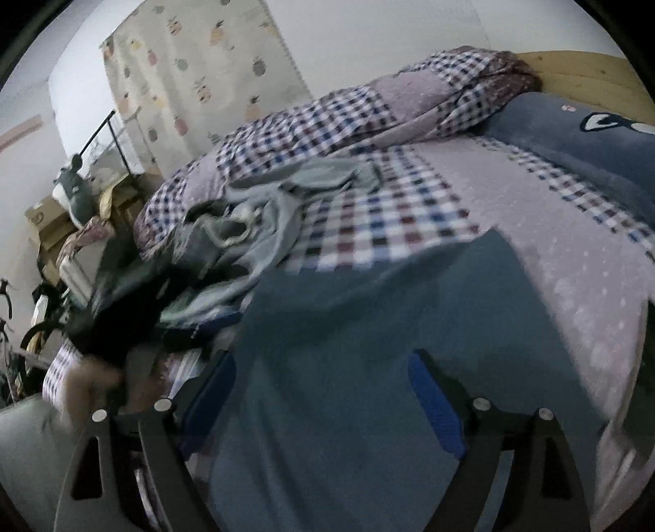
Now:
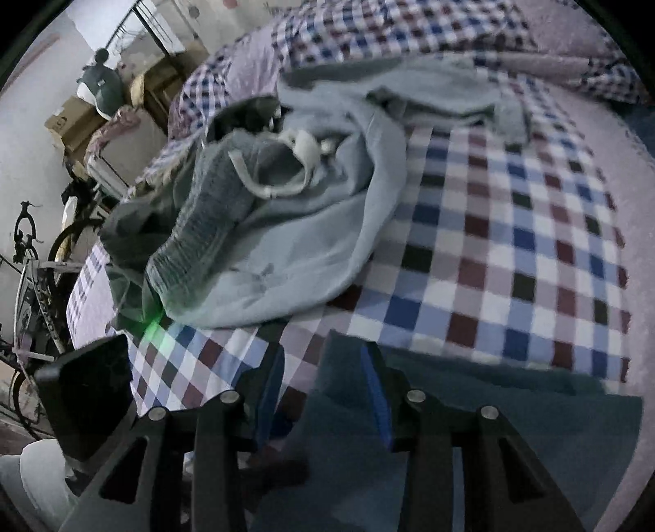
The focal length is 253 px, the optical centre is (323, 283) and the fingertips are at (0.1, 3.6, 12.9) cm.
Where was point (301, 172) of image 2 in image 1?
[245, 231]
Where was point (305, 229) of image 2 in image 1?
[250, 256]
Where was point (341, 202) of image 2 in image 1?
[268, 238]
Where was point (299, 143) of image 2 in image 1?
[242, 215]
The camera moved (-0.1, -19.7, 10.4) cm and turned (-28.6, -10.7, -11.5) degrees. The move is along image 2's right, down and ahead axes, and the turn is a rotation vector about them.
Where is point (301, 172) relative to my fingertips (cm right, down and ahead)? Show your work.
Match in image 1: (245, 231)
Lens distortion: small
With the camera's turn undone = (245, 231) rotated by (28.6, 10.7, 11.5) degrees = (310, 61)
Disparity in y = 61 - 172 = -111 px
Pixels from centre = 61 - 283 = -222 px
Depth = (focal length * move down - pixels from centre * move ahead) / disparity = (253 * (-19.7) - (-222) * 10.4) / (-111) = (-4984.1 - (-2308.8)) / (-111) = -2675.3 / (-111) = 24.1 cm
Right of the camera ≈ -2.3 cm
Down from the camera ≈ -11.4 cm
Offset = (right, down, depth) - fingertips = (-2.3, -11.4, 24.1) - (0.1, 3.6, 12.9) = (-2.4, -15.0, 11.2) cm
Between the fingers? no
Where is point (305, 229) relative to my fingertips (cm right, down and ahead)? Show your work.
Match in image 1: (250, 256)
Lens distortion: small
With the camera's turn undone = (250, 256) rotated by (28.6, 10.7, 11.5) degrees = (312, 99)
Disparity in y = 99 - 229 = -130 px
Pixels from centre = 99 - 283 = -184 px
Depth = (focal length * move down - pixels from centre * move ahead) / disparity = (253 * (-19.7) - (-184) * 10.4) / (-130) = (-4984.1 - (-1913.6)) / (-130) = -3070.5 / (-130) = 23.6 cm
Right of the camera = (x - centre x) * depth / focal length = (305 - 323) * 23.6 / 253 = -1.7 cm
Down from the camera = (y - centre y) * depth / focal length = (229 - 283) * 23.6 / 253 = -5.0 cm
Offset = (right, down, depth) - fingertips = (-1.7, -5.0, 23.6) - (0.1, 3.6, 12.9) = (-1.8, -8.6, 10.7) cm
Between the fingers? no
